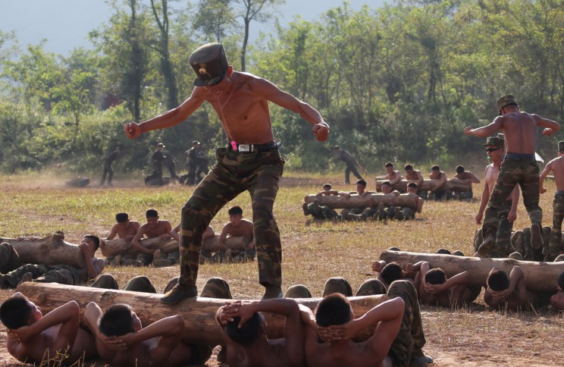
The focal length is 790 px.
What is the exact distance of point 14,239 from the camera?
434 inches

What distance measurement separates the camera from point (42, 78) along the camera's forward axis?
56.9 m

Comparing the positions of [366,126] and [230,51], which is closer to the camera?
[366,126]

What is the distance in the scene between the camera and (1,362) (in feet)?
19.6

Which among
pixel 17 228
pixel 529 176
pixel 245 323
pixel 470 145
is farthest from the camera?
pixel 470 145

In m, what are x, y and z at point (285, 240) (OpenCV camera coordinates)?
(0.07, 1.09, 14.99)

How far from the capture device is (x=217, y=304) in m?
5.87

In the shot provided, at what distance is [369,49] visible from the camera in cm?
4497

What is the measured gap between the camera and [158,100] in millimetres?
54208

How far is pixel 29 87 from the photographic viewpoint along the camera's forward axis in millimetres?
59388

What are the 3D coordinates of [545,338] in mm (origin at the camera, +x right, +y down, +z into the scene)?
(2220, 1307, 6602)

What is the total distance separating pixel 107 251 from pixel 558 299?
288 inches

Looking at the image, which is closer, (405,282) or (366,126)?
(405,282)

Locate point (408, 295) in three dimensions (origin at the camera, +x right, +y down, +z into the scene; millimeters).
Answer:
(911, 807, 5673)

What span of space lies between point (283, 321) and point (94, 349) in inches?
59.9

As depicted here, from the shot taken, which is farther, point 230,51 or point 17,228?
point 230,51

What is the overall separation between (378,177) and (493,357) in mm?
18460

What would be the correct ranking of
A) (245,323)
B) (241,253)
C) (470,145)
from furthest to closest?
(470,145)
(241,253)
(245,323)

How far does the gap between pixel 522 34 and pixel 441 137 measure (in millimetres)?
6220

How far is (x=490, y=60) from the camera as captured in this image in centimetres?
4136

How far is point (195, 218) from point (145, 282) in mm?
1148

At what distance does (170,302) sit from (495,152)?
737 centimetres

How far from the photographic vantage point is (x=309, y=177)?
34362 mm
